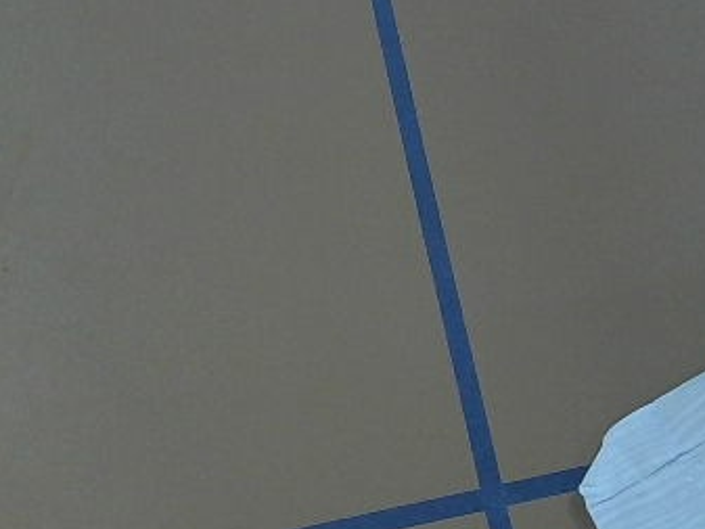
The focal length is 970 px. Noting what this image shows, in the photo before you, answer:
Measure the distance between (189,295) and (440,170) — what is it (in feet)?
0.448

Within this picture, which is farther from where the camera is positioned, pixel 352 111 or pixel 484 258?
pixel 352 111

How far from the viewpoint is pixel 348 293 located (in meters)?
0.467

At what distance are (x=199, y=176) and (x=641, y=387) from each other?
0.785 feet

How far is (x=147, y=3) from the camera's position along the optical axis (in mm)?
537

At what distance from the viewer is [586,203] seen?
1.527 feet

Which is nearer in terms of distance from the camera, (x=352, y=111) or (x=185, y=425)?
(x=185, y=425)

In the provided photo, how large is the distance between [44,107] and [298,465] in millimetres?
232

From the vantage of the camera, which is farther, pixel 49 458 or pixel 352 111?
pixel 352 111

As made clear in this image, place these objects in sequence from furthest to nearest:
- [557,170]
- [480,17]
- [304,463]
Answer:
[480,17] → [557,170] → [304,463]

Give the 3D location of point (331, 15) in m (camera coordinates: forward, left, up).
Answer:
(0.519, 0.010, 0.129)

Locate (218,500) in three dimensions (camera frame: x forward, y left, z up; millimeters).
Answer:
(444, 61, -108)

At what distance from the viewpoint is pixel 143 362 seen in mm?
471

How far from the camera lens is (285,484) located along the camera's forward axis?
442 millimetres

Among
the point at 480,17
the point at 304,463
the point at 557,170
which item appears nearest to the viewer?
the point at 304,463

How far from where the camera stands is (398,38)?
1.671 ft

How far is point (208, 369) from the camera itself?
1.526ft

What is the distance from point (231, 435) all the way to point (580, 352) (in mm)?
167

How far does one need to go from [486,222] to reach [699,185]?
10.4 cm

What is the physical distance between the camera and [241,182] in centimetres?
49.5

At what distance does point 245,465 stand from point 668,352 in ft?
0.660

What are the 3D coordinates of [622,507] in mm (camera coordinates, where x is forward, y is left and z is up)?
(414, -118, -107)

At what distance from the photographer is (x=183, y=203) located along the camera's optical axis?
49.5 centimetres
